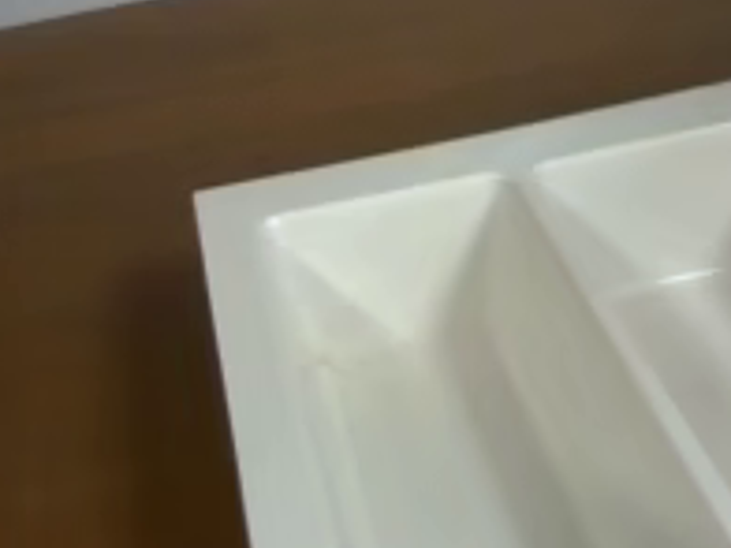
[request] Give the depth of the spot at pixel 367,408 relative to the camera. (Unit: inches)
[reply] 13.9in.
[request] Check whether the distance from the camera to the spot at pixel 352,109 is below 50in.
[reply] Yes.
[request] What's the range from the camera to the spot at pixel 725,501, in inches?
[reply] 10.2in.
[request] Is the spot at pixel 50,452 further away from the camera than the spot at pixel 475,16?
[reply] No.
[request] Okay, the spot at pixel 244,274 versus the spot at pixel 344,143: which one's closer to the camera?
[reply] The spot at pixel 244,274.
